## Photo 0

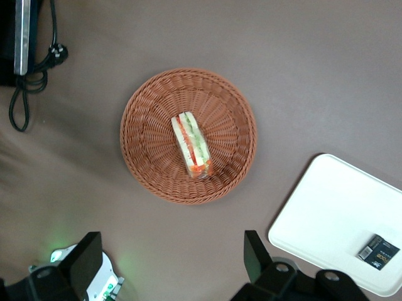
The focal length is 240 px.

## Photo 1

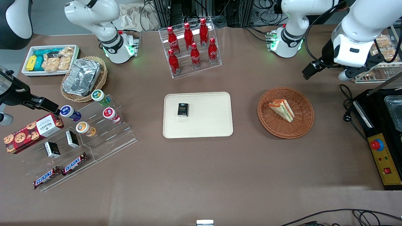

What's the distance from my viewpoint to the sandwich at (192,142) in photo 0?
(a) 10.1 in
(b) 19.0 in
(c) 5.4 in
b
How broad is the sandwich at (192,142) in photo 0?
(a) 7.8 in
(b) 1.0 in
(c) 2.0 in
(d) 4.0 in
c
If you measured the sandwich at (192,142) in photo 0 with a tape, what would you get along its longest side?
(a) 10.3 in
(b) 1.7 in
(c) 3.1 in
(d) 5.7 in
d
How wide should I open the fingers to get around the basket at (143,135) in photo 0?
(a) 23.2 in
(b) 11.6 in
b
